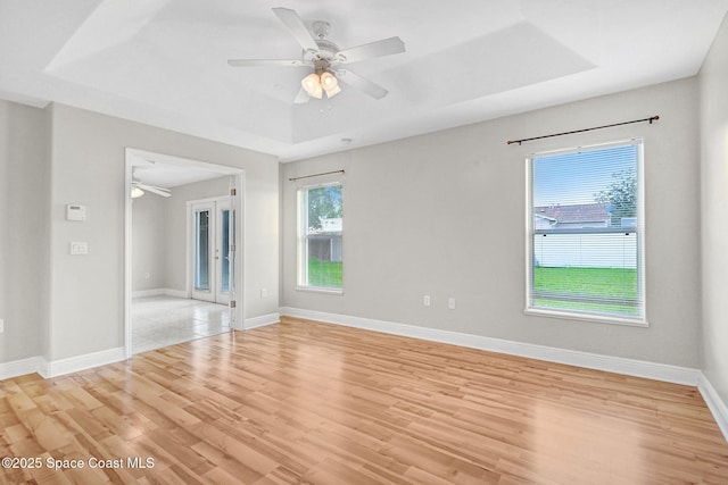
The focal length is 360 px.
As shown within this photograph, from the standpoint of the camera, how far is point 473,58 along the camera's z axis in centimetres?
332

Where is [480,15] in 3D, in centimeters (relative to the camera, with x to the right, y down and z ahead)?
(92, -180, 283)

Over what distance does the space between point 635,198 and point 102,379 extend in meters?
5.20

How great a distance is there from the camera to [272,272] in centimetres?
559

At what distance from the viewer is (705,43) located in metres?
2.62

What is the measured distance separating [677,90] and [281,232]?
17.7 feet

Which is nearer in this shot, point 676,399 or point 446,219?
point 676,399

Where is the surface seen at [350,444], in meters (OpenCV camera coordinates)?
(-0.08, 1.25, 2.21)

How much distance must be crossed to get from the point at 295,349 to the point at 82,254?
239cm

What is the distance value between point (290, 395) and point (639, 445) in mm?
2405

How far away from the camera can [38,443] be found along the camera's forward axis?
2.22 meters

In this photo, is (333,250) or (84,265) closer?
(84,265)

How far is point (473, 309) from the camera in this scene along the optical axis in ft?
13.9

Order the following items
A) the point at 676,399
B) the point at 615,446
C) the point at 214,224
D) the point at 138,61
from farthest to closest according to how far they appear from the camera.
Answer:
the point at 214,224, the point at 138,61, the point at 676,399, the point at 615,446

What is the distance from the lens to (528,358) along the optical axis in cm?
381

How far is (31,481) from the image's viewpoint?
1.86 m

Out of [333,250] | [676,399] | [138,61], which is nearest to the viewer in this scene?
[676,399]

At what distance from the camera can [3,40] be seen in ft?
8.50

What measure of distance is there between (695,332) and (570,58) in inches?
101

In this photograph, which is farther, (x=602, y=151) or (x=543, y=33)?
(x=602, y=151)

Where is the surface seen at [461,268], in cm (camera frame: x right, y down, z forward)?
(118, 32, 433)

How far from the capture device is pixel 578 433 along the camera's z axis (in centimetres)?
233

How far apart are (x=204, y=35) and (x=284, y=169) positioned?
3.11 meters
